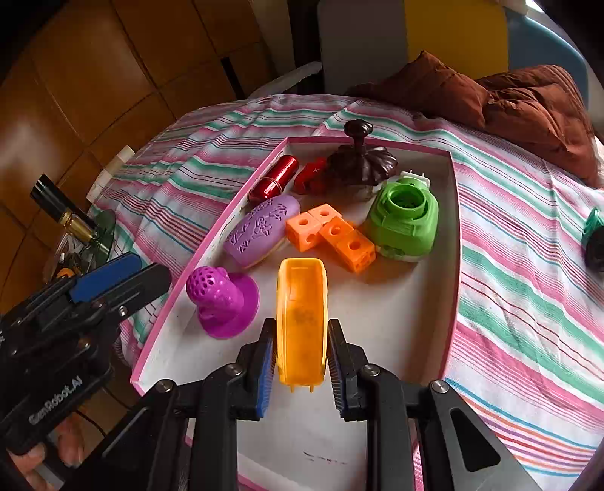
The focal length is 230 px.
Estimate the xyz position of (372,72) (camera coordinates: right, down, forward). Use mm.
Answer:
(279, -740, 638)

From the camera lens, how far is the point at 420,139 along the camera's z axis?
24.6cm

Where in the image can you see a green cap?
(593, 221)

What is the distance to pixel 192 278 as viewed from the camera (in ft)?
0.468

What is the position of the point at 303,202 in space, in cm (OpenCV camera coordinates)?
(0.3, -5.8, 21.7)

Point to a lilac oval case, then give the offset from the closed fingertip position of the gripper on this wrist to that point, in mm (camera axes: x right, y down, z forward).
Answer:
(262, 230), offset (-30, -62, 46)

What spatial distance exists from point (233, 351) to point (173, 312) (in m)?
0.059

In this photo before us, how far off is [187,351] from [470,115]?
452 millimetres

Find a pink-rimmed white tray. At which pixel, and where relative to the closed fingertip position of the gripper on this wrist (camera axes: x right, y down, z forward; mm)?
[451,242], offset (106, -52, 10)

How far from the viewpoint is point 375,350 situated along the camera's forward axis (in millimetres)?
133

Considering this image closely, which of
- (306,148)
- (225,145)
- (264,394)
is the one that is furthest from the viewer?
(225,145)

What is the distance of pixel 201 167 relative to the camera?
340mm

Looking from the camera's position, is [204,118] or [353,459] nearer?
[353,459]

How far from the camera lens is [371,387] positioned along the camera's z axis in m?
0.071

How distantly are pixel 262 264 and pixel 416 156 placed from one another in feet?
0.597

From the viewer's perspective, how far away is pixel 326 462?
101 mm

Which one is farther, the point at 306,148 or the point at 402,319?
the point at 306,148

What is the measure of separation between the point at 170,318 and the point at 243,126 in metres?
0.382

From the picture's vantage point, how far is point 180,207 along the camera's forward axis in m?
0.291

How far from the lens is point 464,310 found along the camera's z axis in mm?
131

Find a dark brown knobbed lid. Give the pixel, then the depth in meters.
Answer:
(359, 159), 0.179 meters
